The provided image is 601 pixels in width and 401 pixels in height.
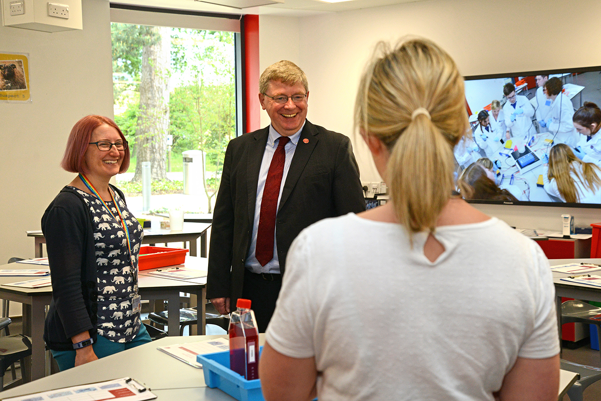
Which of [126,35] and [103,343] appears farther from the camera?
[126,35]

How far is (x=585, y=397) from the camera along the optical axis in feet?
11.5

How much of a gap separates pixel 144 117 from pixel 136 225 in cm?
426

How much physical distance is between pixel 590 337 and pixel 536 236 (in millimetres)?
941

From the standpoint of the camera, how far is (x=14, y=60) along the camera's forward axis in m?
5.11

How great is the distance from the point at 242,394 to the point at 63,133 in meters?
4.62

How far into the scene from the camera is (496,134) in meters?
5.27

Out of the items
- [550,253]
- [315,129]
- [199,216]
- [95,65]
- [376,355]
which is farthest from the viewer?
[199,216]

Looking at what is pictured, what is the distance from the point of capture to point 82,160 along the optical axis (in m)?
2.18

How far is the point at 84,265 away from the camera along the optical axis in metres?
2.01

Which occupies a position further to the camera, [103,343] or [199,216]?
[199,216]

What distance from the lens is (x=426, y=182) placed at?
2.76 feet

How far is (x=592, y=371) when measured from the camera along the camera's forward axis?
2.49 meters

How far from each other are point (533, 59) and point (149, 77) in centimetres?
400

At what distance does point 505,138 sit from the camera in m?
5.22

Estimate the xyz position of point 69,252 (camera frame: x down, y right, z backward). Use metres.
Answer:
(0.18, -0.80, -1.94)

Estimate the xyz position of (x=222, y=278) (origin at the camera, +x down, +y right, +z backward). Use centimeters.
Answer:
(33, -33, -238)

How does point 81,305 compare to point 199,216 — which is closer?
point 81,305

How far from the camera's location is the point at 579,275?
10.2 feet

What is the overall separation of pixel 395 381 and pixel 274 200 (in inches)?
57.4

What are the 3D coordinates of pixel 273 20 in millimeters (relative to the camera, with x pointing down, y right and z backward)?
(-2047, -307, -6324)

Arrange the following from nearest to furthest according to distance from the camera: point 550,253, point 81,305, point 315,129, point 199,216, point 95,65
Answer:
point 81,305, point 315,129, point 550,253, point 95,65, point 199,216

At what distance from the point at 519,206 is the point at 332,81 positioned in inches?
98.6
